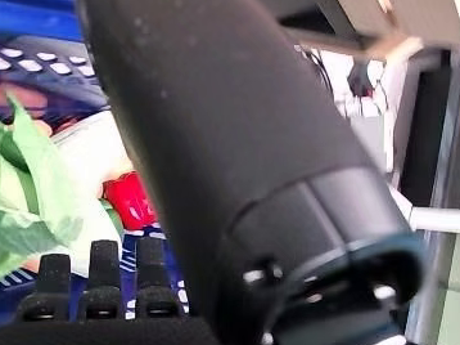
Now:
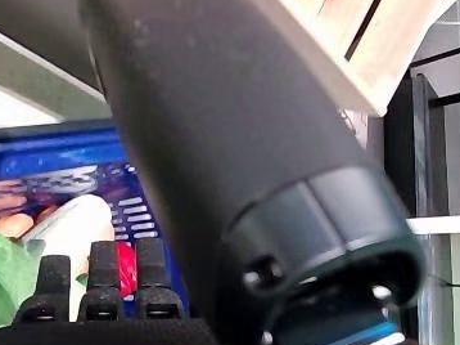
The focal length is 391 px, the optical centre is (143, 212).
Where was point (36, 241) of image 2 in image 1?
[56, 144]
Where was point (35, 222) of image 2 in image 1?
[55, 129]
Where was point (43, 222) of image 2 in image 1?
[64, 130]
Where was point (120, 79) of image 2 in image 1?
on the gripper
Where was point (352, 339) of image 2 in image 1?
on the gripper
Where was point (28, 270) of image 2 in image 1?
[52, 158]
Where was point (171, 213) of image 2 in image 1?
on the gripper
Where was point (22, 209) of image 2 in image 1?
[43, 112]
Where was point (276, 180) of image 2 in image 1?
on the gripper
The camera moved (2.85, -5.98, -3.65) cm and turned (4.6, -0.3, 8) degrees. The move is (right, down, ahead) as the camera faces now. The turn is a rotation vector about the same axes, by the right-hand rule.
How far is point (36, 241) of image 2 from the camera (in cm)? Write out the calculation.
In image 1: (56, 144)
Lens distortion: small
With the camera's turn undone = (56, 144) rotated by (-4.6, 0.3, -8) degrees = (53, 188)
Disparity in y = 188 - 241 = -53 px
Pixels from centre = 188 - 212 = -24 px
Depth = (focal length * move down - pixels from centre * move ahead) / disparity = (391 * (-5.98) - (-24) * (-3.65)) / (-53) = (-2338.18 - 87.6) / (-53) = -2425.78 / (-53) = 45.8 cm
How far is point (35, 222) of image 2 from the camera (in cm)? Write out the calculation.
In image 1: (55, 129)
Lens distortion: small
With the camera's turn undone = (55, 129) rotated by (-4.6, 0.3, -8) degrees = (50, 174)
Disparity in y = 174 - 222 = -48 px
Pixels from centre = 174 - 212 = -38 px
Depth = (focal length * move down - pixels from centre * move ahead) / disparity = (391 * (-5.98) - (-38) * (-3.65)) / (-48) = (-2338.18 - 138.7) / (-48) = -2476.88 / (-48) = 51.6 cm
